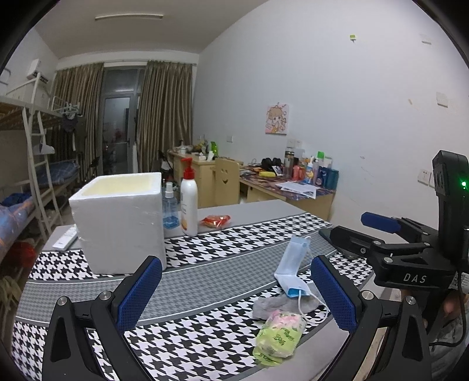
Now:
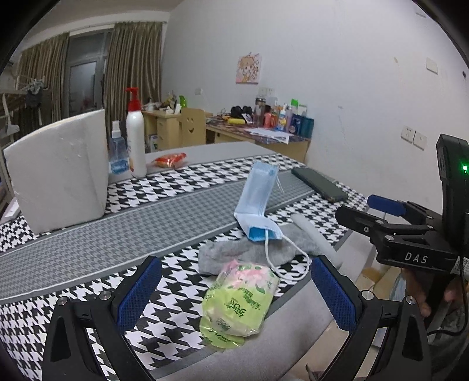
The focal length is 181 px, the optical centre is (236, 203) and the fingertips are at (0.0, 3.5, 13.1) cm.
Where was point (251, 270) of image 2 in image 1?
[288, 316]
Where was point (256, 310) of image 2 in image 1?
[292, 341]
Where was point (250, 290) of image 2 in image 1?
[288, 329]
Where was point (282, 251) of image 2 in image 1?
[309, 303]
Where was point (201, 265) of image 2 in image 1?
[255, 313]
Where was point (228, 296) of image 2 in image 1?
[274, 333]
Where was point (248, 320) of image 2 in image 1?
[287, 347]
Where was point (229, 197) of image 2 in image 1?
[269, 259]
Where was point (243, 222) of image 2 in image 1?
[282, 282]
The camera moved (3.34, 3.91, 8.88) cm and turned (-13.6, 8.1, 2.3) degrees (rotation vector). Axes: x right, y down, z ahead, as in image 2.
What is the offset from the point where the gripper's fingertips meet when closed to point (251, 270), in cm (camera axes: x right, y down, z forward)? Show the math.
Match in image 1: (288, 316)
Lens distortion: too large to triangulate
Estimated depth ~ 16.9 cm
Right of the camera ~ 1.6 cm
Down from the camera ~ 6.5 cm
Offset = (right, down, depth) - fingertips = (1.6, 6.5, 16.9) - (0.0, 3.5, 13.1) = (1.6, 3.0, 3.8) cm
If I closed now, would that point be between the fingertips? no
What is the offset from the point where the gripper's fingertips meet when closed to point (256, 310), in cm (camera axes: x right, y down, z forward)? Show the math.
Match in image 1: (292, 341)
Lens distortion: too large to triangulate
Estimated depth ~ 13.4 cm
Right of the camera ~ 1.8 cm
Down from the camera ~ 9.0 cm
Offset = (right, down, depth) - fingertips = (1.8, 9.0, 13.4) - (0.0, 3.5, 13.1) = (1.8, 5.5, 0.3) cm
If I closed now, would that point be between the fingertips? no
